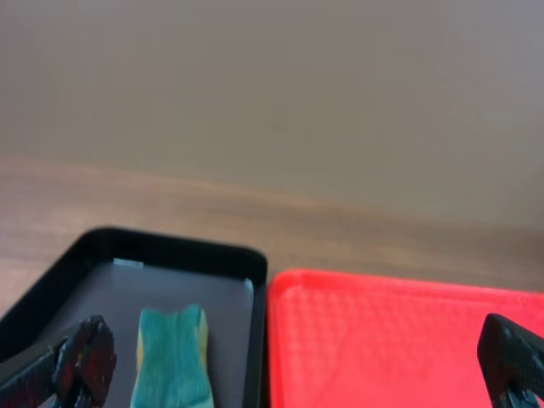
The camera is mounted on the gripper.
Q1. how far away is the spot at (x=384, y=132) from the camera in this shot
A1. 59.1 cm.

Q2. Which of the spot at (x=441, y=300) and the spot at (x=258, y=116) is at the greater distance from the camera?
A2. The spot at (x=258, y=116).

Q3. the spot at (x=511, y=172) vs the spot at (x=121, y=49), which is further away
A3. The spot at (x=511, y=172).

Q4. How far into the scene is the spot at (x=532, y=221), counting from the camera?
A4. 67.9 cm.

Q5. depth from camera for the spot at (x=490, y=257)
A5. 55.9 cm.

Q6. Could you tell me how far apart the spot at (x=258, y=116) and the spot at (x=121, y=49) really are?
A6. 21.1 cm.

